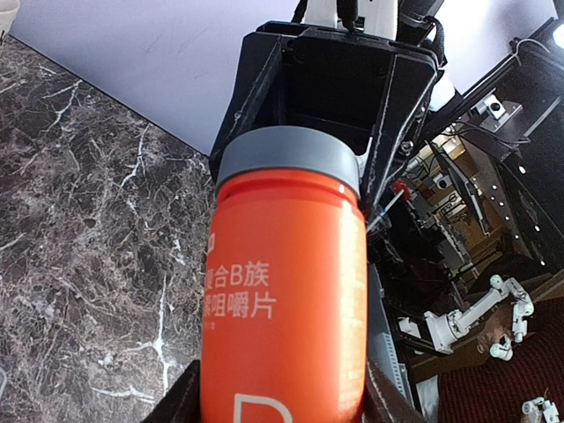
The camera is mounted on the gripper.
point column 330, row 340 range from camera ... 3 inches
Distance (point column 286, row 188, point column 115, row 93) ... 26 inches
point column 53, row 278 observed depth ... 11 inches
measured depth of point column 315, row 196 ... 3 inches
larger camera distance point column 286, row 188 or point column 115, row 93 ... Point column 115, row 93
point column 111, row 185 z distance from camera ... 16 inches
Euclidean distance point column 53, row 278 to point column 111, row 185 ... 7 inches
